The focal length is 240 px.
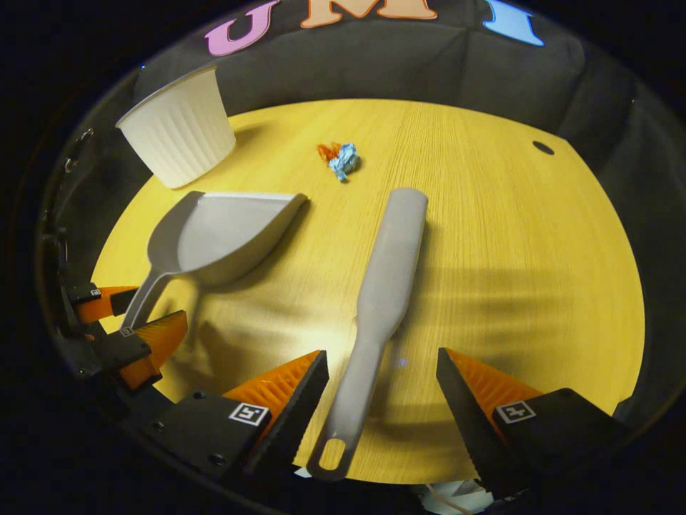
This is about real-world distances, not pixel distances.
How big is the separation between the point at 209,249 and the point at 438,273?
26.7cm

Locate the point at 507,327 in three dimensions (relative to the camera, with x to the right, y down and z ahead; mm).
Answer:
(150, 70, 169)

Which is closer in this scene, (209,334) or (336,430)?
(336,430)

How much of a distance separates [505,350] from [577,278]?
0.152 meters

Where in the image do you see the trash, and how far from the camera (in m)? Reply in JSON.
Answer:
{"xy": [343, 159], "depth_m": 0.282}

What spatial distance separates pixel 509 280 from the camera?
0.191 metres

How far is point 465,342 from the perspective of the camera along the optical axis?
0.557ft

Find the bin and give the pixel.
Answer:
(175, 129)

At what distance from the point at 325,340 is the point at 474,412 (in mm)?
145

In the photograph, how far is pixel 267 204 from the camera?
0.927 feet

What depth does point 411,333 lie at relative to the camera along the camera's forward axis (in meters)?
0.182

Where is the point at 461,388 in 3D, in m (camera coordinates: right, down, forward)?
(0.053, 0.067, 0.082)

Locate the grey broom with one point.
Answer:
[382, 286]

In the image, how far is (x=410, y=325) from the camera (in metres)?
0.186

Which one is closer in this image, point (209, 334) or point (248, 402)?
point (248, 402)

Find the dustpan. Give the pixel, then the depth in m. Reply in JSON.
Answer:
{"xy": [211, 236], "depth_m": 0.277}

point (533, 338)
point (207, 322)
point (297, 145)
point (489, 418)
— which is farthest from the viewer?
point (297, 145)

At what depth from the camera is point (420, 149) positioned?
302 mm

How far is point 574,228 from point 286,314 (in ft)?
1.279

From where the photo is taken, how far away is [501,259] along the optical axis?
0.203 metres

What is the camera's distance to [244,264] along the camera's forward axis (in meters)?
0.222
